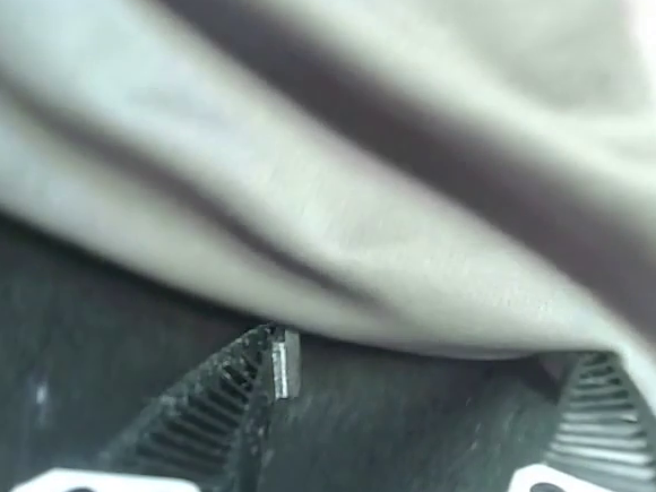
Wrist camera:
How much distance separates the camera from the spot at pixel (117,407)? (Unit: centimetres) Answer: 13.1 cm
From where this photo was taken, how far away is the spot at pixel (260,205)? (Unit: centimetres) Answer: 11.6 cm
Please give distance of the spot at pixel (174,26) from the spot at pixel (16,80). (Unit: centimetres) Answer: 3.6 cm
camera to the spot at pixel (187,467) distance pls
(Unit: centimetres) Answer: 8.5 cm
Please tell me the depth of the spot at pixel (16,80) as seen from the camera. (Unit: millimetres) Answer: 110 mm
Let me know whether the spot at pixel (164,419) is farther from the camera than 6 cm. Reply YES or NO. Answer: YES
